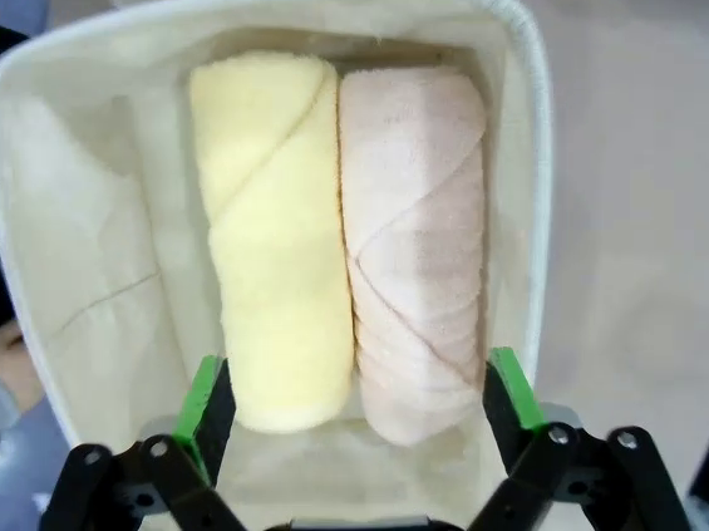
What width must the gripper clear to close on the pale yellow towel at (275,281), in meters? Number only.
0.071
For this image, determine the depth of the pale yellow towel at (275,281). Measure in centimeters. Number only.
22.9
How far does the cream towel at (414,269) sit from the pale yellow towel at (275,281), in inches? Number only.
2.8
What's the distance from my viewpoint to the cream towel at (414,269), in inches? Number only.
8.9
